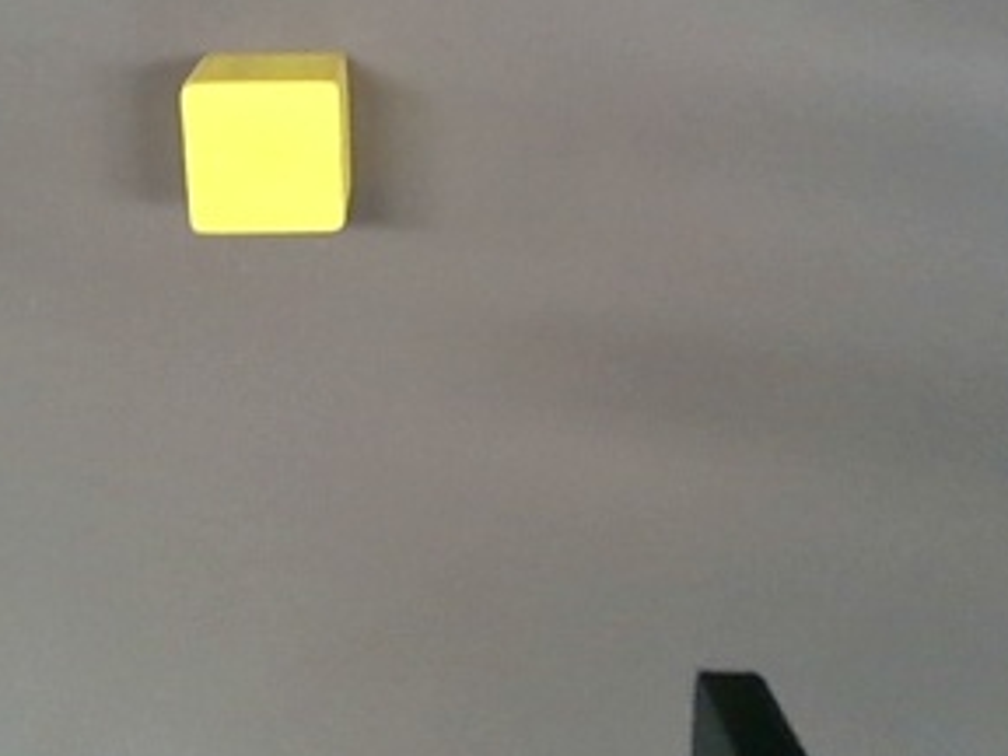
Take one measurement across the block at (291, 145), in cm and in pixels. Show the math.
True size: about 5.2 cm
Edges: (183, 145), (351, 145)
Apparent size = 351 - 183 = 168 px
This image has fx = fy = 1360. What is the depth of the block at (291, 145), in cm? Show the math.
Distance = focal length * true size / apparent size = 1360 * 5.2 / 168 = 42.1 cm
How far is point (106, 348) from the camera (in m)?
0.50
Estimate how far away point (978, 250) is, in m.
0.48
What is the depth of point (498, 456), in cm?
51.1
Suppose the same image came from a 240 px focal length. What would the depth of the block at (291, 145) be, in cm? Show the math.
Distance = focal length * true size / apparent size = 240 * 5.2 / 168 = 7.4 cm
